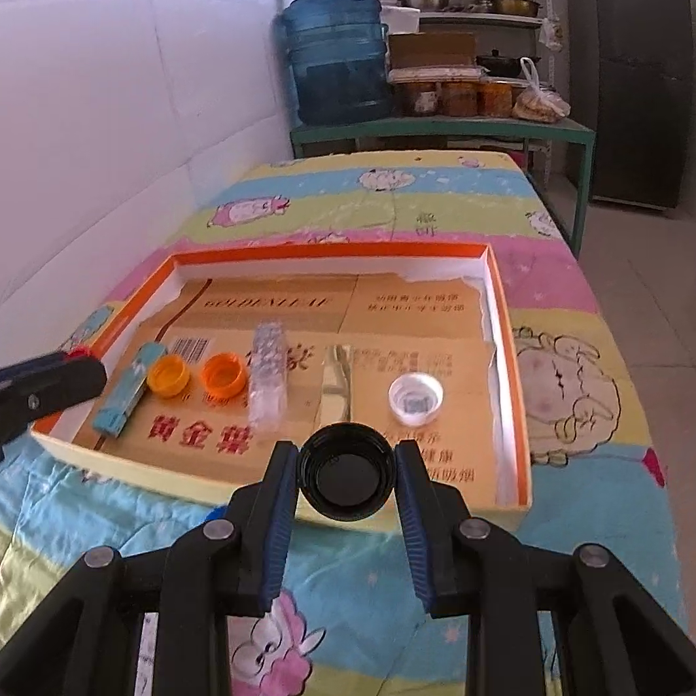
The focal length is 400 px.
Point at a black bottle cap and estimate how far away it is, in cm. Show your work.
Pixel: (347, 465)
Edges: (346, 422), (346, 521)
Size in pixels = 521 - 422 = 99 px
Physical size ≈ 3.0 cm
Distance from the camera = focal length · physical size / size in pixels = 400 · 3.0 / 99 = 12.1 cm
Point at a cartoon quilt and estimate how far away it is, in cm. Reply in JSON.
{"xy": [328, 669], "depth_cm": 12.9}
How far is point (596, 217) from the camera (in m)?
1.559
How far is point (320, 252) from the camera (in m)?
0.339
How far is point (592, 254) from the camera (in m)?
1.318
